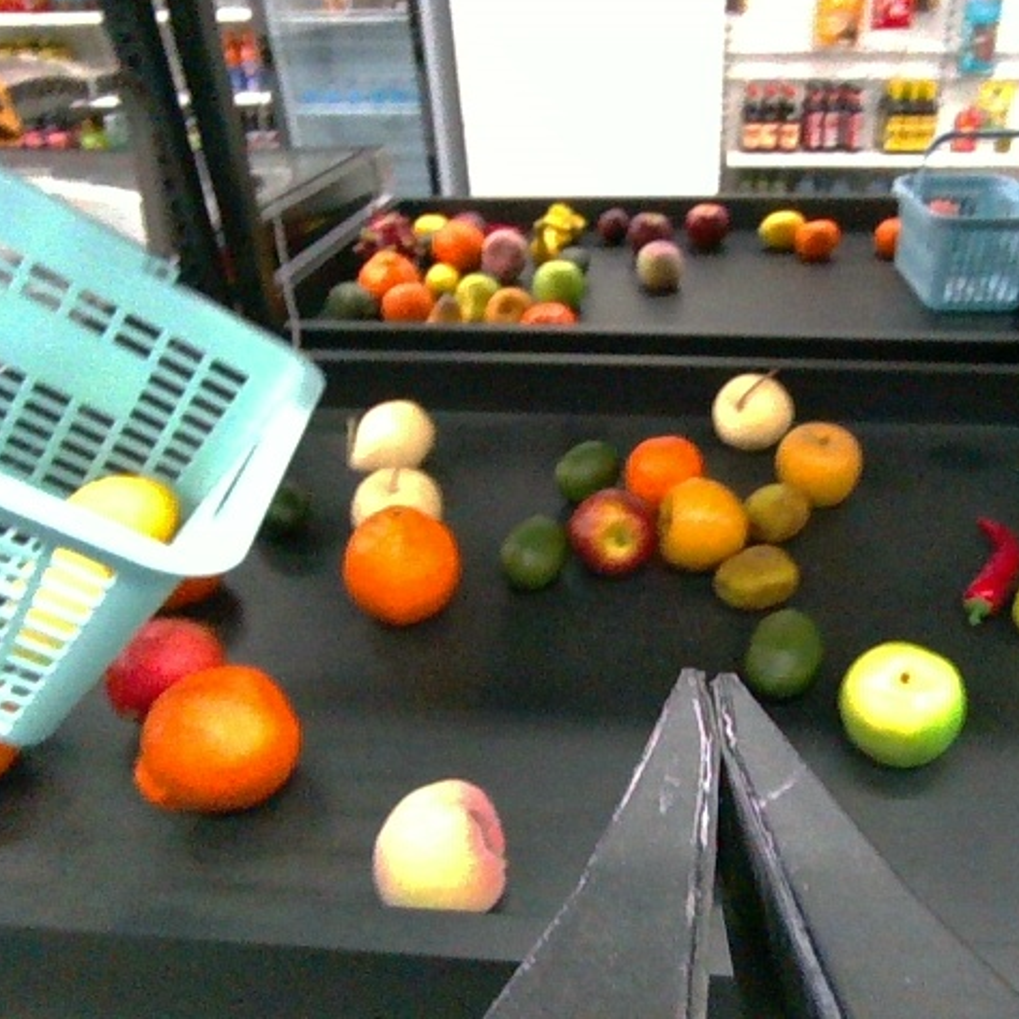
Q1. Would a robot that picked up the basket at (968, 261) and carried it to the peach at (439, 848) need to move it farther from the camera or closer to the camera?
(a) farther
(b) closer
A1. (b) closer

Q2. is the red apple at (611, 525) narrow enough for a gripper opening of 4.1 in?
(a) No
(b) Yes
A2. (b) Yes

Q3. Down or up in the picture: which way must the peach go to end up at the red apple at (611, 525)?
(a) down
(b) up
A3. (b) up

